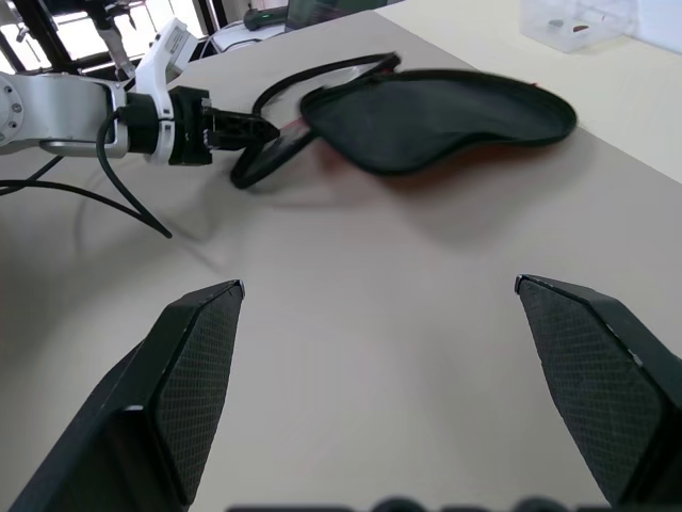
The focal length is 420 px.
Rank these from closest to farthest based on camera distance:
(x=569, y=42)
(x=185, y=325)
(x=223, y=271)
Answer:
(x=185, y=325)
(x=223, y=271)
(x=569, y=42)

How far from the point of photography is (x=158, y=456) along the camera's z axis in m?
0.062

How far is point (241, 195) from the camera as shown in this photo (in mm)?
405

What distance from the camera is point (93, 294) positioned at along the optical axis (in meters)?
0.339

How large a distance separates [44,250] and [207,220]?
0.151m

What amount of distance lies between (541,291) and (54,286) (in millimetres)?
380

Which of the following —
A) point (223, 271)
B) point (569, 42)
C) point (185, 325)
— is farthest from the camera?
point (569, 42)

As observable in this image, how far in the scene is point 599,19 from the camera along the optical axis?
0.584 metres

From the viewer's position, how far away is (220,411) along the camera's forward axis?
86mm

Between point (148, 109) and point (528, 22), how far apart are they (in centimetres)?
58.4

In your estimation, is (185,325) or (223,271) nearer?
(185,325)

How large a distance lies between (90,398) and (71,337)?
30.4 centimetres

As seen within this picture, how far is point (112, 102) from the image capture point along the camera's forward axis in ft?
1.087

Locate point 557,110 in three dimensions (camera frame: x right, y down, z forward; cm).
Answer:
(21.7, -13.9, 40.2)

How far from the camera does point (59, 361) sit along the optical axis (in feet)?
0.993

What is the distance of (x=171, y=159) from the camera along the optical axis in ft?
1.175

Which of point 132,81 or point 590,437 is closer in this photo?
point 590,437

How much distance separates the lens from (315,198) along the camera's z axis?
38.7cm

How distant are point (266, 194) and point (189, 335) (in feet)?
1.110

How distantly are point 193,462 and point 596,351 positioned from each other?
2.84 inches

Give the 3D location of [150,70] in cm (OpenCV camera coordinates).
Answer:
(-15.5, -15.6, 35.5)

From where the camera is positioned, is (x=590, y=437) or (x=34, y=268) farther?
(x=34, y=268)

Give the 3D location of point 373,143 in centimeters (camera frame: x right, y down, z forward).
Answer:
(3.3, -9.2, 34.9)
